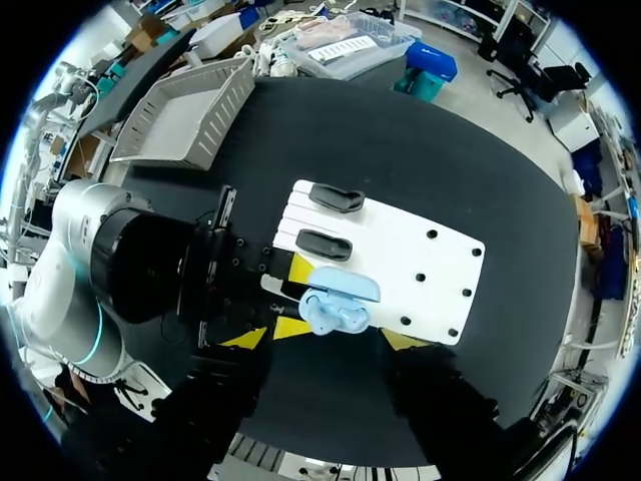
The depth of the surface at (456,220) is 10.6 in.
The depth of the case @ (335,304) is 5.3 in.
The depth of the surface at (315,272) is 5.0 in.
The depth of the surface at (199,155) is 10.7 in.
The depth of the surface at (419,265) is 10.3 in.
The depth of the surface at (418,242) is 10.4 in.
